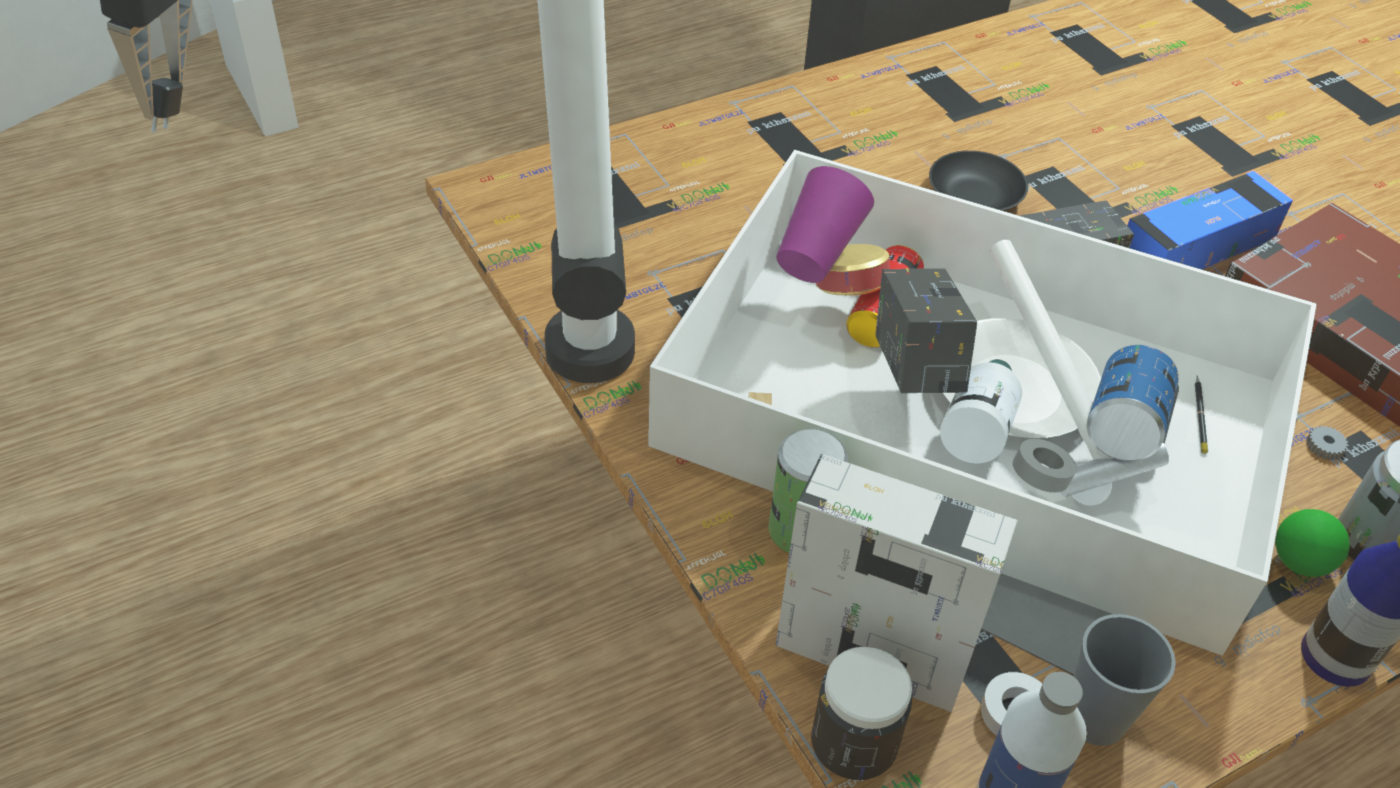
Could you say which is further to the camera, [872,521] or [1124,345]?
[1124,345]

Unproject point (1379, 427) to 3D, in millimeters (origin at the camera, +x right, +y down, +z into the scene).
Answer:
(751, 37, 1471)

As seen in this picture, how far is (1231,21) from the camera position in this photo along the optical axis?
6.729 ft

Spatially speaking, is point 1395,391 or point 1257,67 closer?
point 1395,391

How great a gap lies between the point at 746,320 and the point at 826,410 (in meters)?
0.162

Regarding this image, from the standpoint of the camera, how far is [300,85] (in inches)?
125.82

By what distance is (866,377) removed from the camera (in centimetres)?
148.7

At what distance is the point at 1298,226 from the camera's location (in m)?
1.616

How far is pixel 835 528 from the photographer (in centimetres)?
109.2

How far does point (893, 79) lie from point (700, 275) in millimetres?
514

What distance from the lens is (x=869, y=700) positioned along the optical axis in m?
1.093

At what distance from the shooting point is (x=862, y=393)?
1.470 metres

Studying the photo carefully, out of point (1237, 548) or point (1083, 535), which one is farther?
point (1237, 548)

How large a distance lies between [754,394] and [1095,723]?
0.485m

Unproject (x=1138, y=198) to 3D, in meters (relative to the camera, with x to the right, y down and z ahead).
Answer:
(0.572, -0.255, 1.736)

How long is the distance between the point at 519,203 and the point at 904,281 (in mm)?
539

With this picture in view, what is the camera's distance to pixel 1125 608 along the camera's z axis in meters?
1.270
